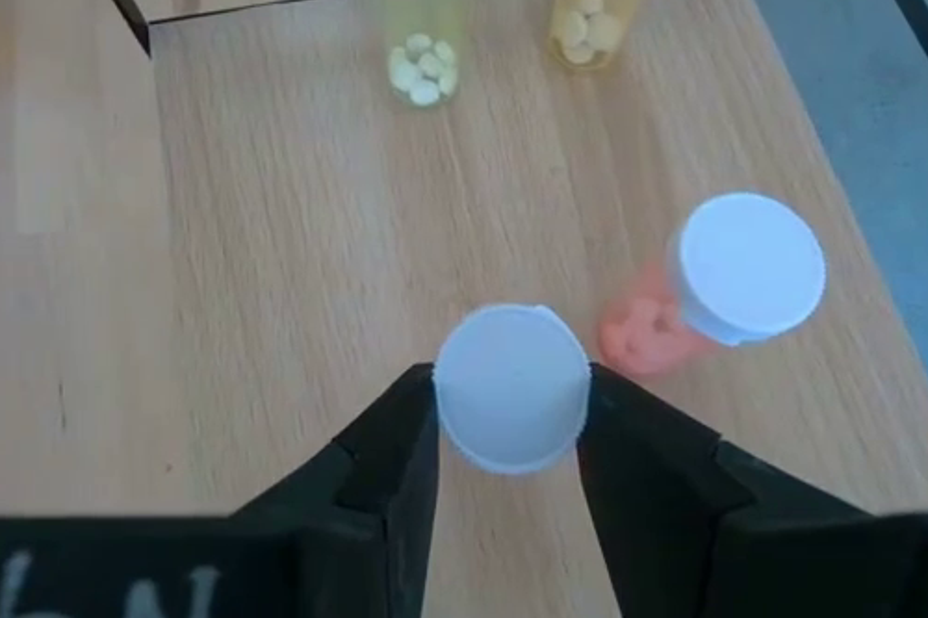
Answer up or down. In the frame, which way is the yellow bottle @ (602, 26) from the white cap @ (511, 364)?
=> up
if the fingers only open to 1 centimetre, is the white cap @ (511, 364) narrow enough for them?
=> Nope.
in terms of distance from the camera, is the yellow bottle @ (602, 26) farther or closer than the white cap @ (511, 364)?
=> farther
